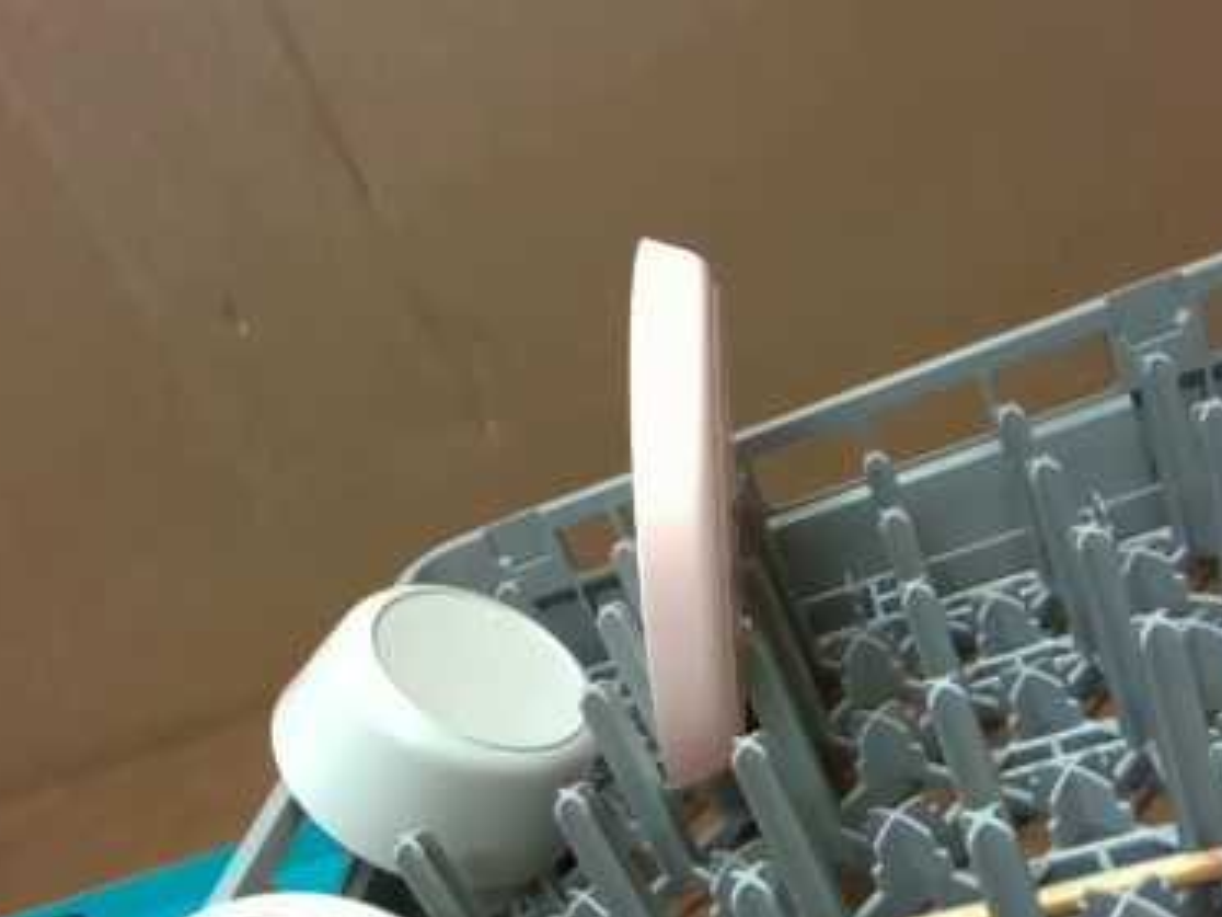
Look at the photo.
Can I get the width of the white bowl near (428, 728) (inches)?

3.9 in or so.

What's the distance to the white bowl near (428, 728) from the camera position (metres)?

Close to 0.336 m.

